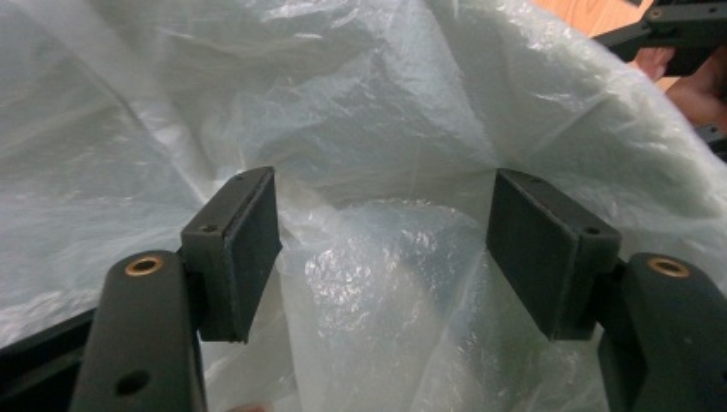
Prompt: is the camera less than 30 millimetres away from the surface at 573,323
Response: no

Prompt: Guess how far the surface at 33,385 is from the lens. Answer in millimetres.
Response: The camera is 61 millimetres from the surface at 33,385.

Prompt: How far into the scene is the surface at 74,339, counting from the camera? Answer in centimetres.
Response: Approximately 6.8 centimetres.

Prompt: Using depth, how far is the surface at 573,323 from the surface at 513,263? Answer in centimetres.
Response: Best guess: 2.3 centimetres.

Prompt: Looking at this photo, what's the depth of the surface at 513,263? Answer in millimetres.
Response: I'd estimate 100 millimetres.

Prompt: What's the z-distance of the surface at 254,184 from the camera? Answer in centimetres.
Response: The camera is 9.9 centimetres from the surface at 254,184.

